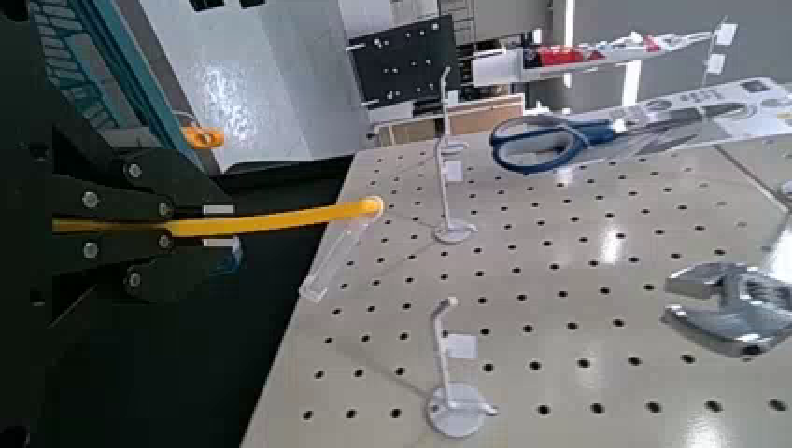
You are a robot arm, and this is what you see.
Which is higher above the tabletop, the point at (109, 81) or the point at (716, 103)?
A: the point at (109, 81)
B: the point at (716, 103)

A

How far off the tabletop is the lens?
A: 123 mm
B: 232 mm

B

